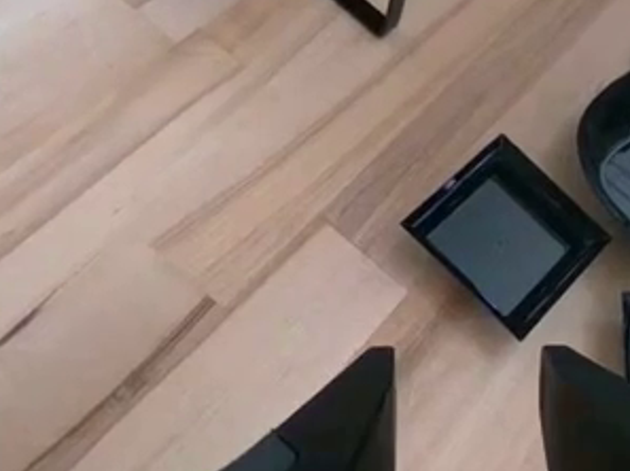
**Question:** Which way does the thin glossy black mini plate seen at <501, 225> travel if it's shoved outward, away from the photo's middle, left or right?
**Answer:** right

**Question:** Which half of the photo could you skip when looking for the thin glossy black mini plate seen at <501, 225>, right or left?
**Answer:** left

